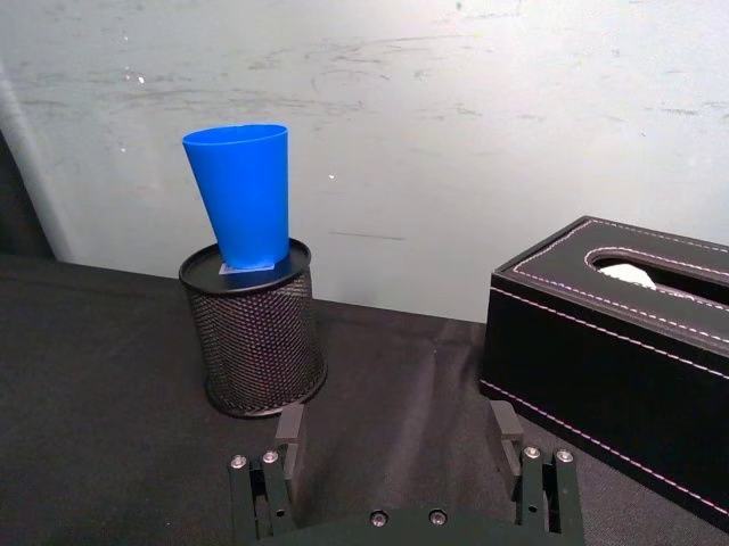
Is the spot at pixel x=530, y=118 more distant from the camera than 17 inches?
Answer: Yes.
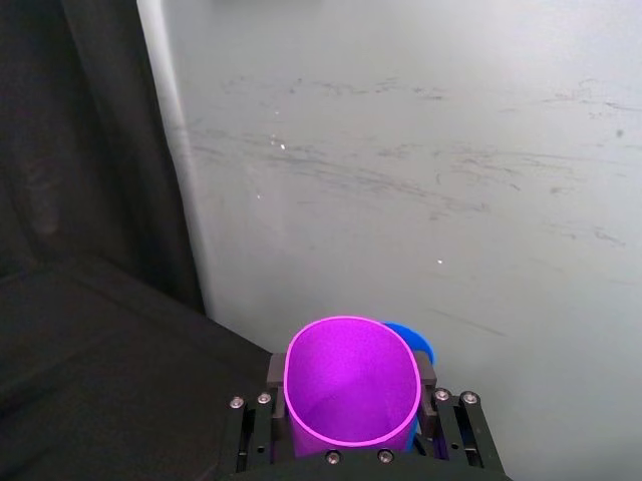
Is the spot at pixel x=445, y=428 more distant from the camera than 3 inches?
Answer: Yes.
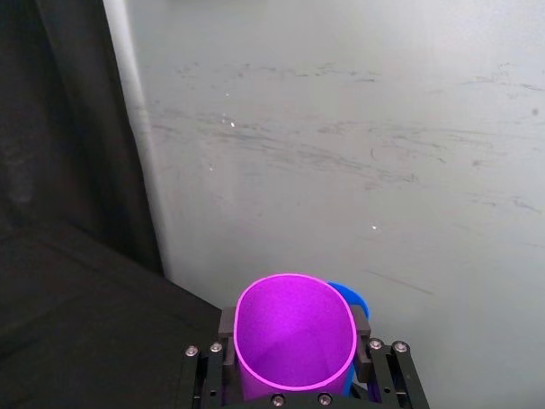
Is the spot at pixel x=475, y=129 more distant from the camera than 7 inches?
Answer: Yes.
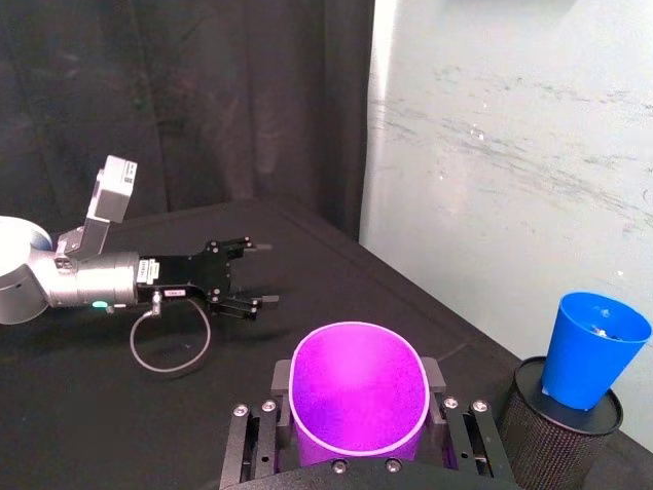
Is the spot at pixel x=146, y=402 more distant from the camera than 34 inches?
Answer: No.
